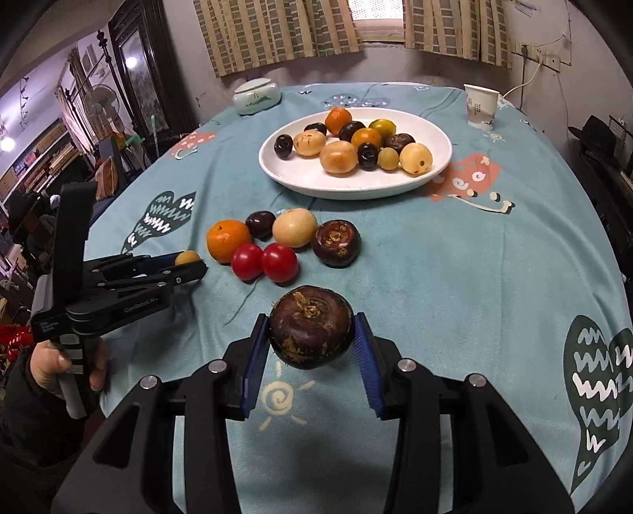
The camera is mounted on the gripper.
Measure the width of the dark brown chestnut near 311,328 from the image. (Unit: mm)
Something like 39 mm.
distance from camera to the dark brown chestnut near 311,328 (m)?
Estimated at 0.103 m.
